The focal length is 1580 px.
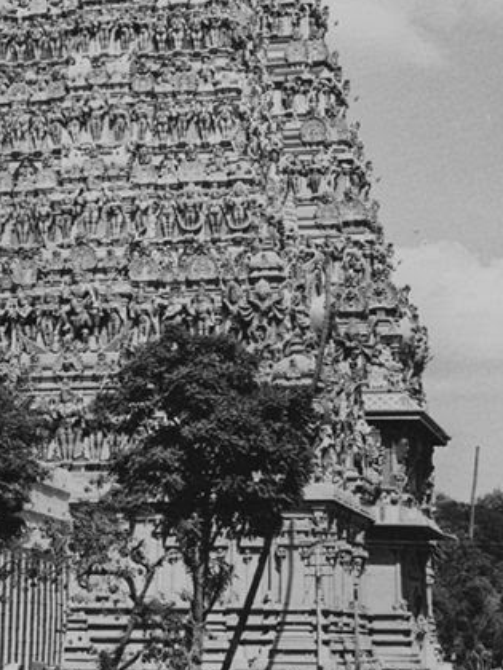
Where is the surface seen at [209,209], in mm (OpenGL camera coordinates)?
(-1569, 4748, -59838)

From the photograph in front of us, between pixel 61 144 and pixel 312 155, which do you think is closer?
pixel 61 144

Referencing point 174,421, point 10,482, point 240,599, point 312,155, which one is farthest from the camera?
point 312,155

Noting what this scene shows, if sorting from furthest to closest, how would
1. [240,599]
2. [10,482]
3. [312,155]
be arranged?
[312,155]
[240,599]
[10,482]

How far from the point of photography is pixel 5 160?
6242 cm

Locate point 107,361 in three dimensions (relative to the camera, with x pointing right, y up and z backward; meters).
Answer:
(-5.34, -0.98, -58.76)

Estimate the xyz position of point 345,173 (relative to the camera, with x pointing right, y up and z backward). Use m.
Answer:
(4.42, 7.65, -74.94)

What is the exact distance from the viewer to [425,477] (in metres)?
77.2

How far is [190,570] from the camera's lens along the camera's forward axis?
119ft

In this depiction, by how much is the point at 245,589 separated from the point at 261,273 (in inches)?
511

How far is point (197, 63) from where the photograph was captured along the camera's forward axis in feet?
204

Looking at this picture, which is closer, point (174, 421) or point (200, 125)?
point (174, 421)

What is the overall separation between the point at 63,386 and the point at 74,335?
7.73ft

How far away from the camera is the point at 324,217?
2908 inches

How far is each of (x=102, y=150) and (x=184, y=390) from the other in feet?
92.0

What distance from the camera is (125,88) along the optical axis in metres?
62.0

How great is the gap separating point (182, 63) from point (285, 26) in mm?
17435

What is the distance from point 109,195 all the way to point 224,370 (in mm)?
26460

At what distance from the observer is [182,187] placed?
199 ft

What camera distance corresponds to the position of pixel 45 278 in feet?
196

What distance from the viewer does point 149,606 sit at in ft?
110

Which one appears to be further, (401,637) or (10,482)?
(401,637)

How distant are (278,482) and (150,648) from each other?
5.02 metres
